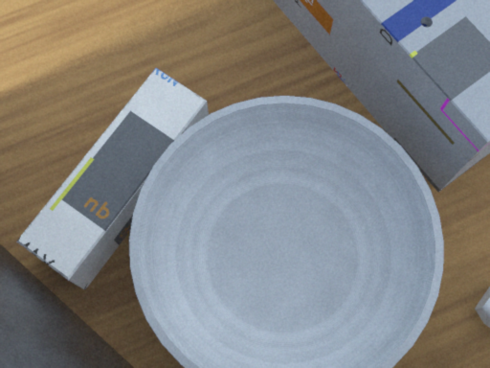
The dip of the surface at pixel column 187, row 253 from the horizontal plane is 37°.
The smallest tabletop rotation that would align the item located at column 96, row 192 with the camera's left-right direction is 55°.
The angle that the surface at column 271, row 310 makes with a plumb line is 90°.
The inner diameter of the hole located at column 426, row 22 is 0.4 cm.
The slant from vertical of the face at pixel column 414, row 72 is 0°.
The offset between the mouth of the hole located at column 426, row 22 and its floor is 0.5 cm.
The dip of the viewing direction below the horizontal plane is 74°.
